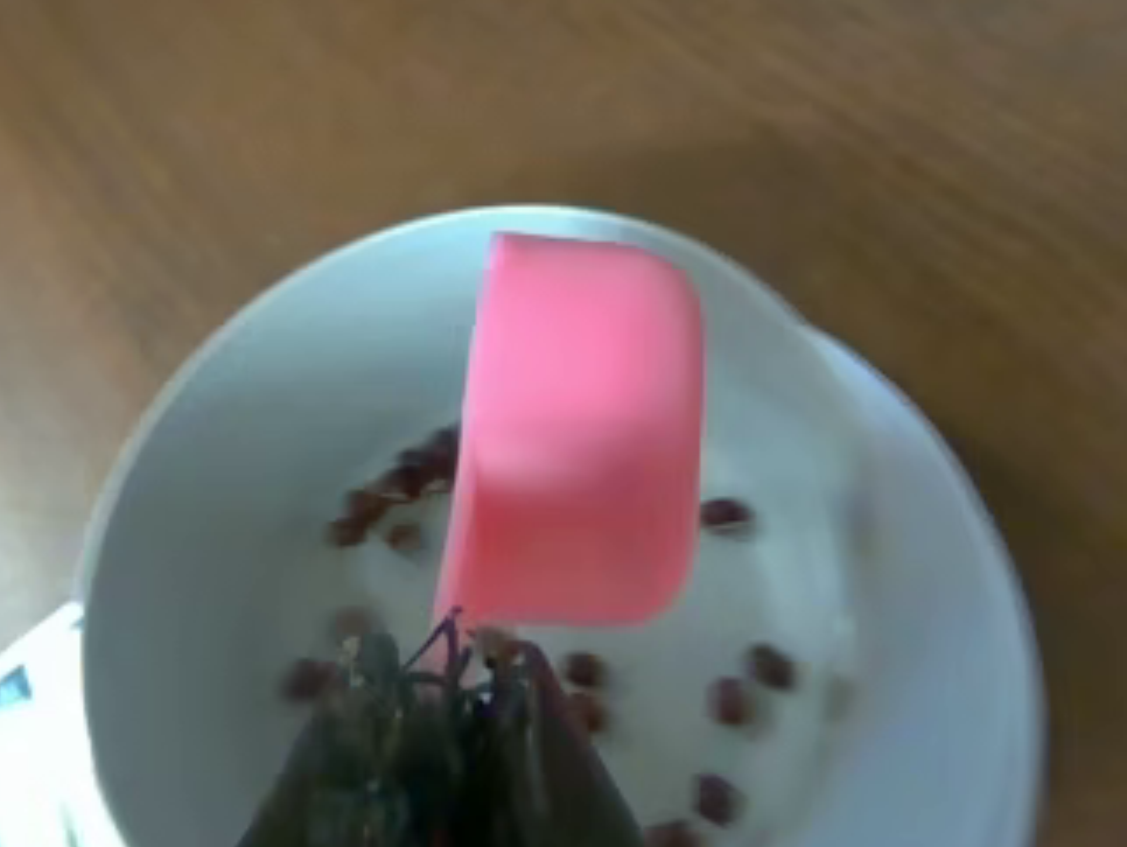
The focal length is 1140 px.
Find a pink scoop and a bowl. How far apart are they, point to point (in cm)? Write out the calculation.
Pink scoop: pixel (582, 407), depth ≈ 10.7 cm
Bowl: pixel (316, 386), depth ≈ 20.9 cm
Gap in the image plane ≈ 3.9 cm
Depth gap = 20.9 − 10.7 = 10.2 cm
Distance = √(gap in the image plane² + depth gap²) = √(3.9² + 10.2²) = 10.9 cm
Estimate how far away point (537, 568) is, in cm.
10.5
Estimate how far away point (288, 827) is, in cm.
6.3
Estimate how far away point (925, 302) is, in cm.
25.9
